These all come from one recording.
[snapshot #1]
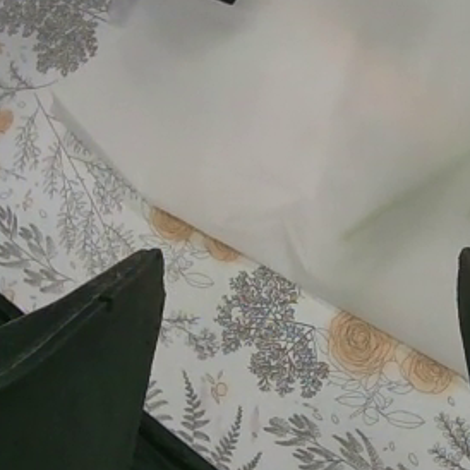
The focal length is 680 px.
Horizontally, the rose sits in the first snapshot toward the right.
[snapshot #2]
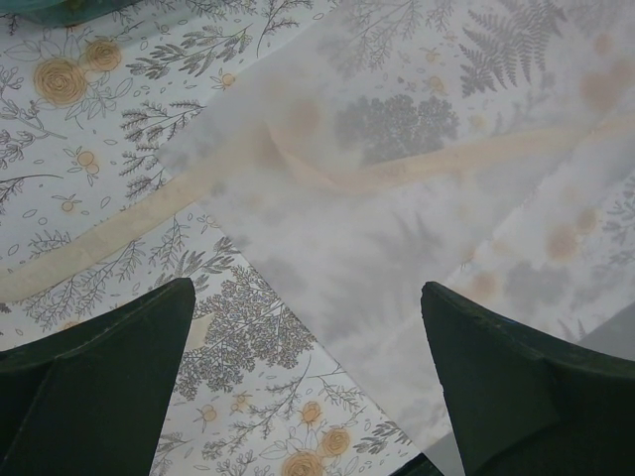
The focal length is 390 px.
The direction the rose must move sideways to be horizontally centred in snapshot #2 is right.
